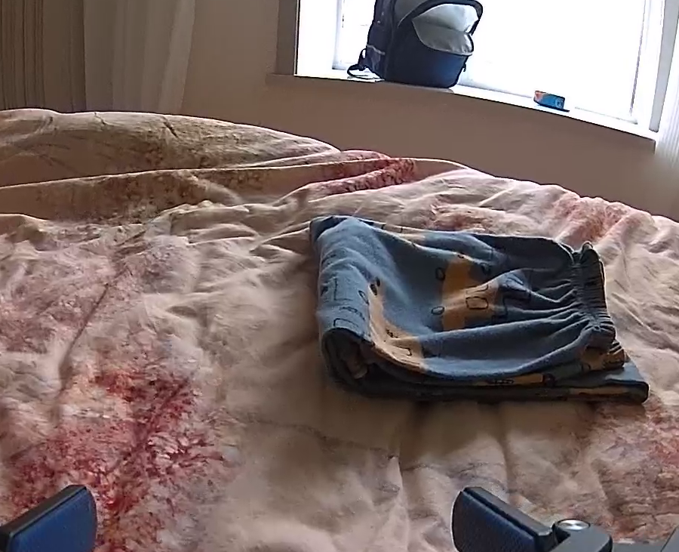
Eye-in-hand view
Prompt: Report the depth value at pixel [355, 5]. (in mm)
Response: about 2255 mm

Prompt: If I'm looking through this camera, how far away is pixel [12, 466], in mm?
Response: about 211 mm

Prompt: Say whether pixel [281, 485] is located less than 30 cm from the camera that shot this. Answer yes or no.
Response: yes

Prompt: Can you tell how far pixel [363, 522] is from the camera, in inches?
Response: about 8.5 in

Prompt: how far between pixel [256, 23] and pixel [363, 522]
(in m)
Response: about 1.798 m

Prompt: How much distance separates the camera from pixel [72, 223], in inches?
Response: about 18.8 in

